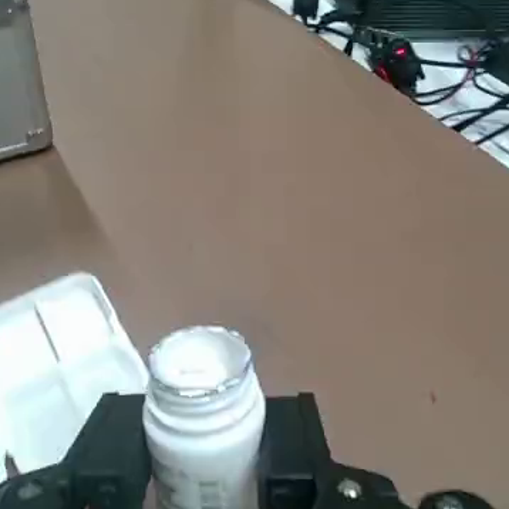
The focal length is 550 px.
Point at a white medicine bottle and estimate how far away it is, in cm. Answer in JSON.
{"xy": [202, 448], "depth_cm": 11.6}
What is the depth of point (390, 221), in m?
0.427
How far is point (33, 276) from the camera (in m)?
0.359
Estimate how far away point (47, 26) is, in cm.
59.4
